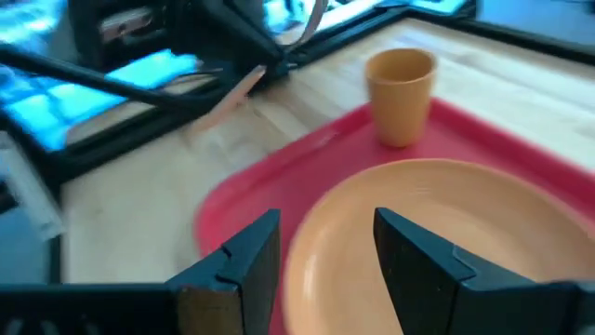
Say how far the tool tip is from the plate at pixel (x=466, y=200). In millimeters, please. No need to be exact.
=> Approx. 243 millimeters.
In the tool frame, what's the up-or-down component of the offset to the cup at pixel (x=402, y=68) from the tool axis, in millimeters? No need to be exact.
=> Up by 41 millimeters.
how much do we shift the wrist sideways to center the fingers on the cup at pixel (x=402, y=68)
In millimeters, please. No need to be exact.
=> Right by 109 millimeters.
What's the approach distance from the fingertips to the cup at pixel (x=402, y=68), in millimeters? No need to be exact.
=> Approx. 289 millimeters.
